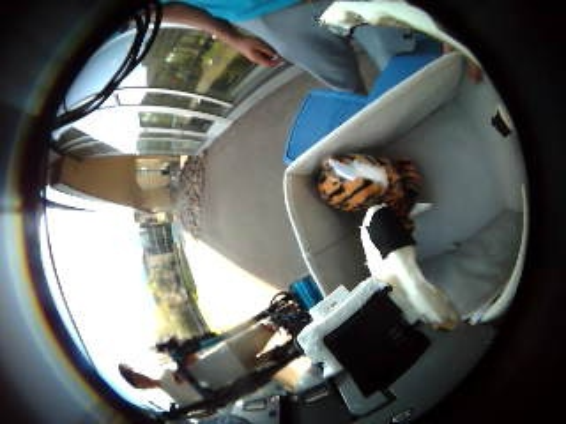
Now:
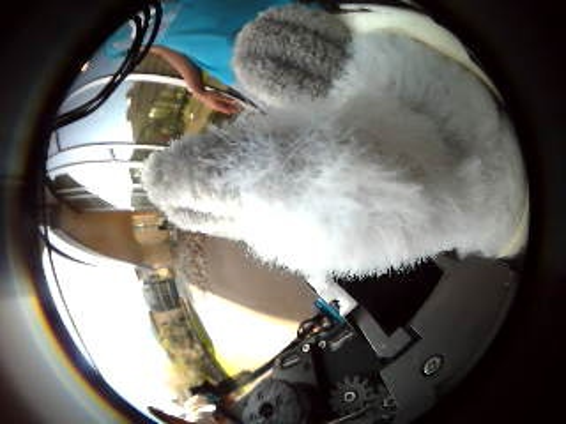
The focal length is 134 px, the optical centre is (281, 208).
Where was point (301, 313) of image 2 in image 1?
[281, 278]
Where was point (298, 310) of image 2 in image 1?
[279, 274]
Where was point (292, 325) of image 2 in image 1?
[271, 289]
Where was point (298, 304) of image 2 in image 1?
[280, 268]
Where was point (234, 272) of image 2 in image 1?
[226, 226]
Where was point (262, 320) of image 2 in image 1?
[244, 277]
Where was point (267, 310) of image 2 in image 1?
[251, 268]
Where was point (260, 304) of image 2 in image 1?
[245, 262]
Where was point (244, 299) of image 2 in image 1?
[232, 253]
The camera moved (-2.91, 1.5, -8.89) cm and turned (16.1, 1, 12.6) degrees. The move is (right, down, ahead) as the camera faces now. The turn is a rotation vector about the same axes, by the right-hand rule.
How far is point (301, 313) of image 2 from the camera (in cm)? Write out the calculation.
In image 1: (281, 278)
Lens distortion: too large to triangulate
Depth by eye ≈ 138.4 cm
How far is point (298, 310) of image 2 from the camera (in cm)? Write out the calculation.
In image 1: (279, 274)
Lens distortion: too large to triangulate
Depth by eye ≈ 142.2 cm
